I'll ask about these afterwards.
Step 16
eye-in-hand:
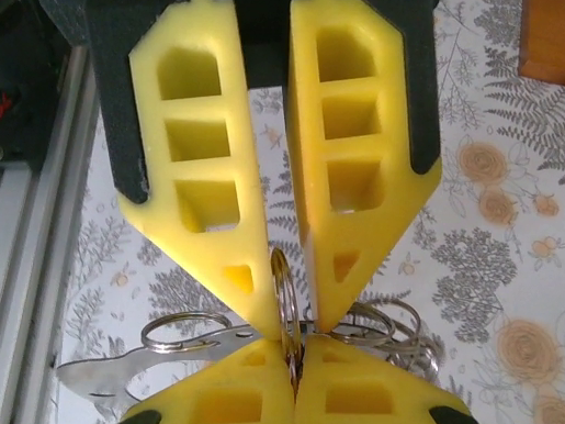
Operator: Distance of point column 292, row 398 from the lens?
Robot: 7cm
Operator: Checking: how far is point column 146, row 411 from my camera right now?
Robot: 6cm
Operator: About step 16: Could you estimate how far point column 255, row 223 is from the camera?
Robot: 8cm
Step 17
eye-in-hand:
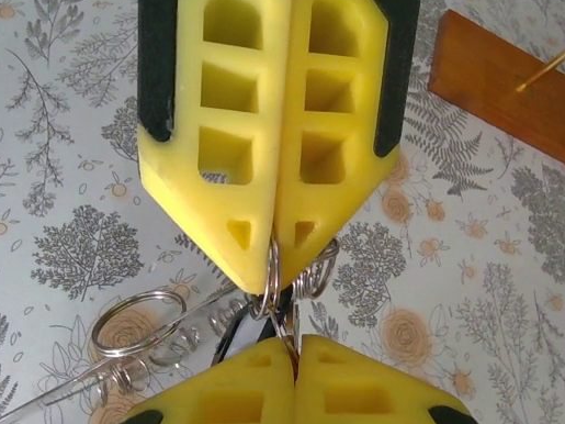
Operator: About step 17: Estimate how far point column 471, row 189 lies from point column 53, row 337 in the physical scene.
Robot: 35cm
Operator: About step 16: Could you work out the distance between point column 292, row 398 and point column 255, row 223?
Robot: 3cm
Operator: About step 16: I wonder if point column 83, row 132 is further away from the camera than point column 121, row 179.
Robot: Yep
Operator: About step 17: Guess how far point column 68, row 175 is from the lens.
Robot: 28cm
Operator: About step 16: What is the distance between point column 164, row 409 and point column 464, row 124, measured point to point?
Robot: 36cm
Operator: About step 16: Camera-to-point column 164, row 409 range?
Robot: 7cm
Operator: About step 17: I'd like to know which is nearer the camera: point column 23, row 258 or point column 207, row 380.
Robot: Point column 207, row 380
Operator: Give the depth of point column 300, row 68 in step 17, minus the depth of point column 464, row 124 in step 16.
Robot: -29cm
